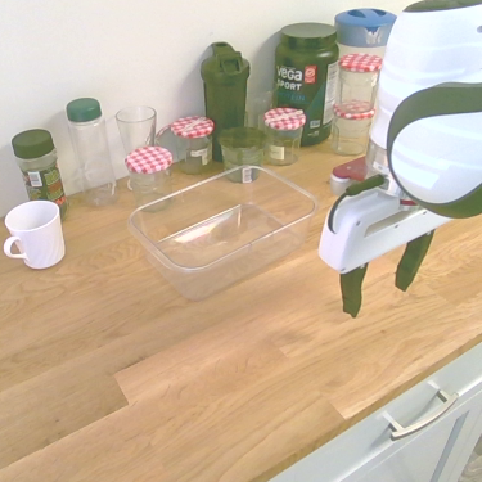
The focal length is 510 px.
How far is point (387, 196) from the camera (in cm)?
51.1
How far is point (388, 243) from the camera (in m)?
0.546
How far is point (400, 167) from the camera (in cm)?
38.3
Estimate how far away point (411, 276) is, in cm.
62.5
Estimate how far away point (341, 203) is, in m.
0.495
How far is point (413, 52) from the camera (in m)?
0.432
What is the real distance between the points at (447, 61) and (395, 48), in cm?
4.6
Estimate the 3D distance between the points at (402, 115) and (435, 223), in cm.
24.1
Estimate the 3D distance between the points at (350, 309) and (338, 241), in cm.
13.8
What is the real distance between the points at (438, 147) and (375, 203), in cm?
15.6
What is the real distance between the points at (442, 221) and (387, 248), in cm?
8.7
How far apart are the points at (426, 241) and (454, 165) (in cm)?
27.7
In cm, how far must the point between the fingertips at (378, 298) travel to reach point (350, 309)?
4.9
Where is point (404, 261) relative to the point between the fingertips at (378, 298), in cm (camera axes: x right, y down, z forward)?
3.0, -4.7, -0.4
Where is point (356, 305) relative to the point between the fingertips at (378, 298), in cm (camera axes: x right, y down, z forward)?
-4.1, 0.2, -4.0
